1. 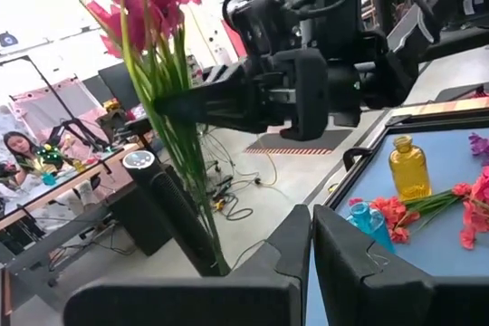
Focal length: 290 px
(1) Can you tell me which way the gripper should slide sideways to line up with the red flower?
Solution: right
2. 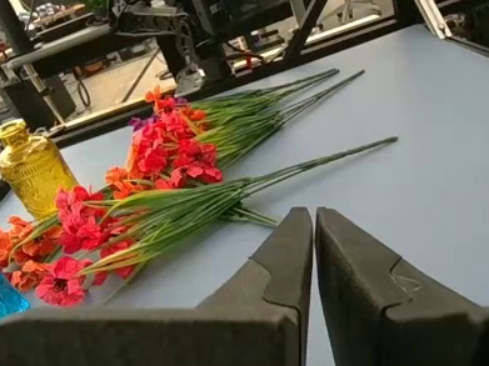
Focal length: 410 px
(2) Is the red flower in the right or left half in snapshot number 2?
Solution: left
